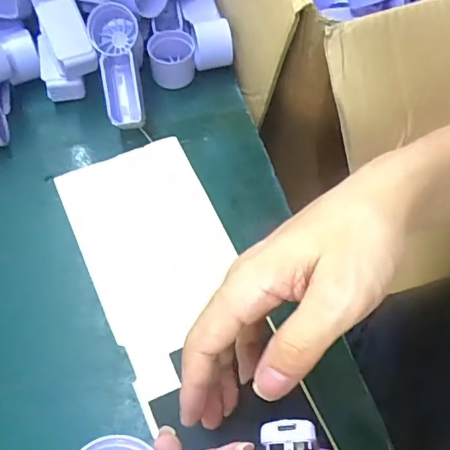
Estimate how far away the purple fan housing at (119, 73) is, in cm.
42.3
